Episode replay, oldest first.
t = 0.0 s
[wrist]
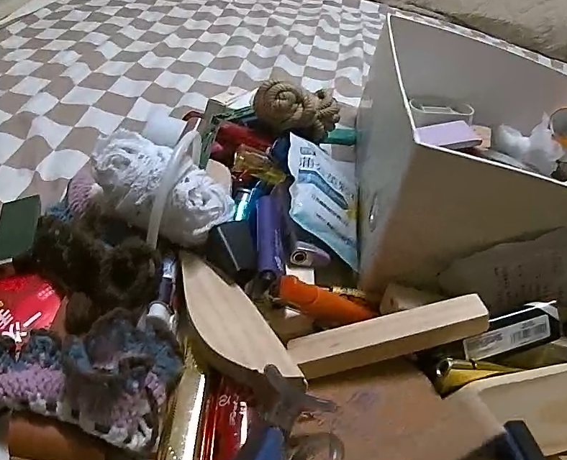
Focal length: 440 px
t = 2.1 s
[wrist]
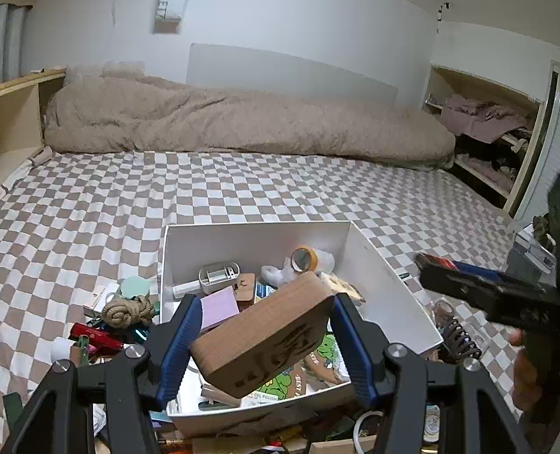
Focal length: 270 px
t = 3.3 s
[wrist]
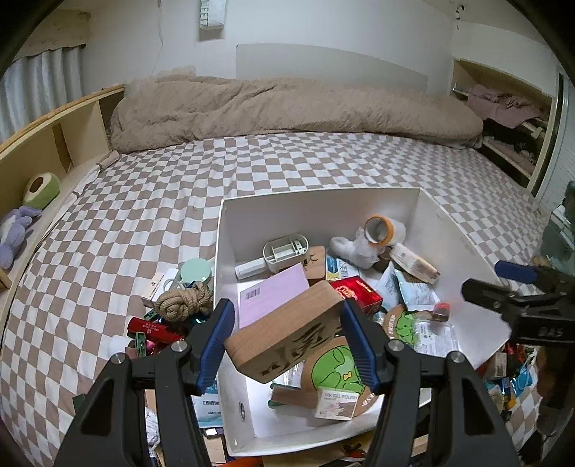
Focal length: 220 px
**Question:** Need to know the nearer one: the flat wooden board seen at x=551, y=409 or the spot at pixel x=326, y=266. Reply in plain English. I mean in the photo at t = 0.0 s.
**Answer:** The closer one is the flat wooden board seen at x=551, y=409.

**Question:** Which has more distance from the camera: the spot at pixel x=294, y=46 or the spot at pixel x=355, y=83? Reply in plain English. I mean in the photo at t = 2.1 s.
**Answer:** The spot at pixel x=355, y=83 is farther.

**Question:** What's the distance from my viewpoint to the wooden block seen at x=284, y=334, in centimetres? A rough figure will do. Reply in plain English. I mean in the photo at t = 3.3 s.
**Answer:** It's roughly 10 cm from the lens.

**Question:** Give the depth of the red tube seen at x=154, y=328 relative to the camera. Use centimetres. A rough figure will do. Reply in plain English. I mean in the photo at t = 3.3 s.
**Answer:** The camera is 22 cm from the red tube seen at x=154, y=328.

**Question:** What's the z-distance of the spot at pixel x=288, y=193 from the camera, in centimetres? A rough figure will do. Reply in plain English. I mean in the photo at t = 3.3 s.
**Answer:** 27 cm from the camera.

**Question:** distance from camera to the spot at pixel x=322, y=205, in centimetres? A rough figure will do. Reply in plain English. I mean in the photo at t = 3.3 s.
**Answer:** I'd say 29 cm.

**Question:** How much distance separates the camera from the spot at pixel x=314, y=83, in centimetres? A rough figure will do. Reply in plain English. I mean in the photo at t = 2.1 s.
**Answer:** 120 cm, roughly.

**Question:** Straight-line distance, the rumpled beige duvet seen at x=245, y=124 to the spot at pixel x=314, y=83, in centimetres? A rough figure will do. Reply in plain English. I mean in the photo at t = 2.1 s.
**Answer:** Just about 52 cm.

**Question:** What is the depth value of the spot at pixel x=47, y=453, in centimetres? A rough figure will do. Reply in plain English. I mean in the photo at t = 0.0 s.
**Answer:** Roughly 15 cm from the viewpoint.

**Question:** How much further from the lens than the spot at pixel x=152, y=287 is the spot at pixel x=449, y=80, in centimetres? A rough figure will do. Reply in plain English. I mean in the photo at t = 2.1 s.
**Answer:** The spot at pixel x=449, y=80 is 91 cm farther back.

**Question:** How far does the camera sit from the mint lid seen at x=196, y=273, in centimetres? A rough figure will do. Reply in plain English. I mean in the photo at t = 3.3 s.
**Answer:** Maybe 32 cm.

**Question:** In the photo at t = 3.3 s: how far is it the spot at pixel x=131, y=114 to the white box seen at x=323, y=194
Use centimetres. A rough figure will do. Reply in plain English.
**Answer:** Just about 87 cm.

